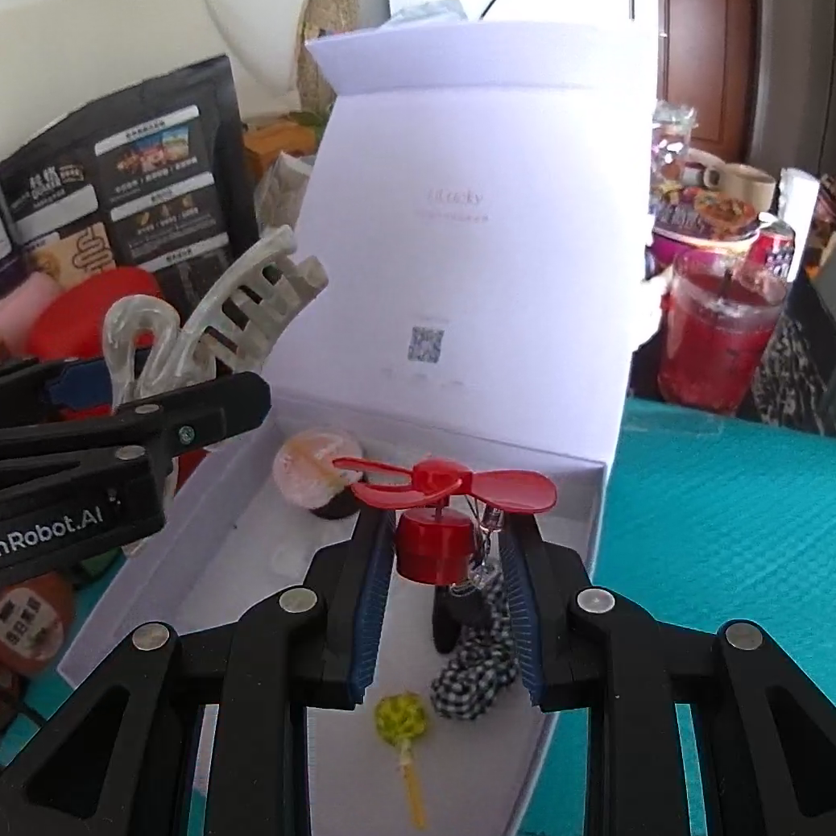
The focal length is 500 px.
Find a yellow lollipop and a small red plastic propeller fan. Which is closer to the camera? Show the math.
Yellow lollipop: pixel (401, 713), depth ≈ 18.2 cm
Small red plastic propeller fan: pixel (432, 543), depth ≈ 10.2 cm
Depths: 10.2 < 18.2
Answer: small red plastic propeller fan
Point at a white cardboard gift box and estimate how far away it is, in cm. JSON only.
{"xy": [478, 197], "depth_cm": 27.7}
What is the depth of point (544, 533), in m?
0.27
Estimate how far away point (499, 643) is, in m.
0.20
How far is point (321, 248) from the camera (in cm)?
30.6
